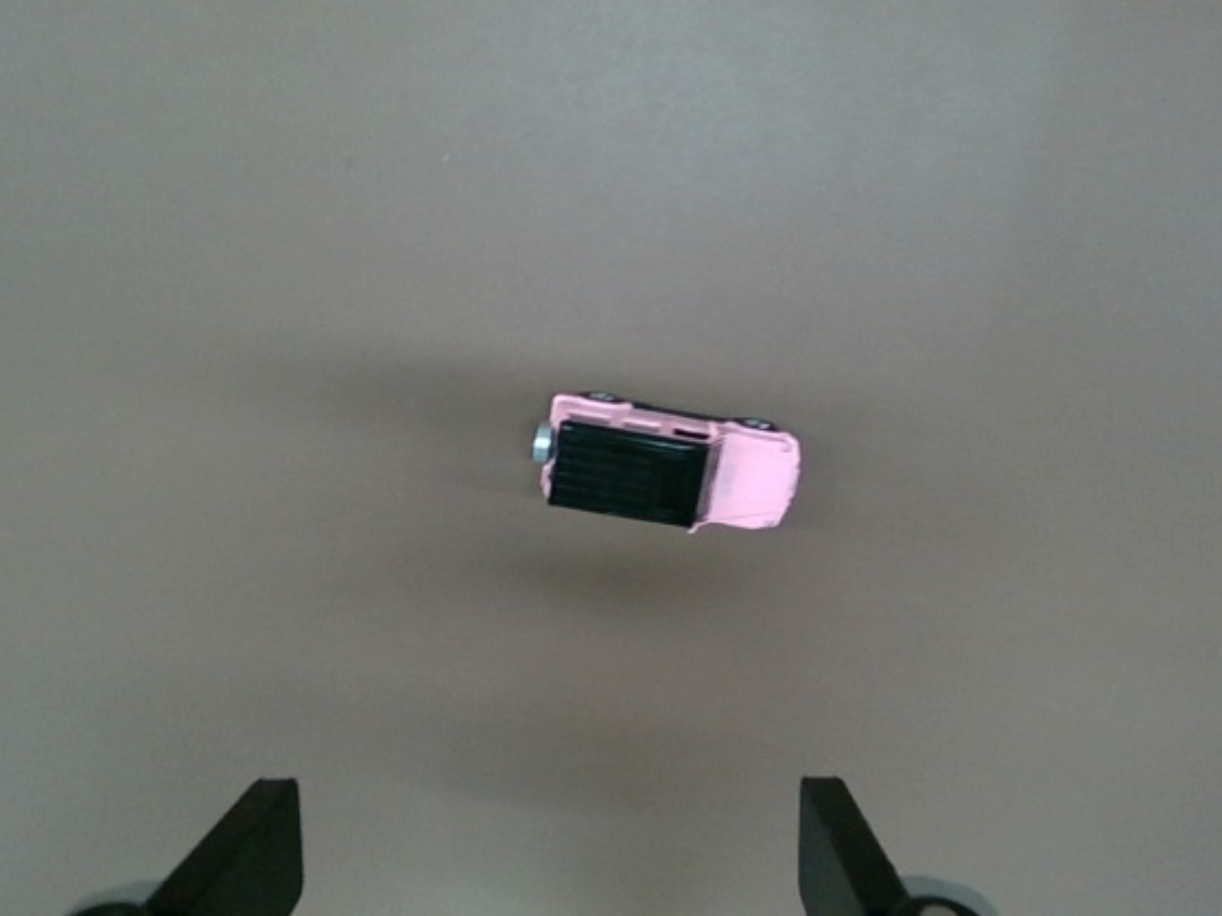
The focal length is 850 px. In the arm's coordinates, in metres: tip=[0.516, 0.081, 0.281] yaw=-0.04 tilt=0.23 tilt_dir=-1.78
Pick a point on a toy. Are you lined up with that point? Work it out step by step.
Toy: at (626, 460)
Going straight down, the gripper lands at: (602, 444)
Offset right in the image ≈ 0.011 m
Offset up in the image ≈ -0.008 m
Image right, in the arm's axes = (cos(yaw), sin(yaw)) = (cos(-0.04), sin(-0.04)) = (0.999, -0.040)
Image up, in the arm's axes = (-sin(yaw), cos(yaw)) = (0.040, 0.999)
Move = offset right * image right + offset up * image up = 0.011 * (0.999, -0.040) + (-0.008) * (0.040, 0.999) = (0.011, -0.008) m
New position = tip + move = (0.516, 0.081) + (0.011, -0.008) = (0.527, 0.073) m
Distance to move = sqrt(0.011^2 + (-0.008)^2) = 0.014 m
Lined up (within 0.02 m)? 0.014 < 0.02, so yes
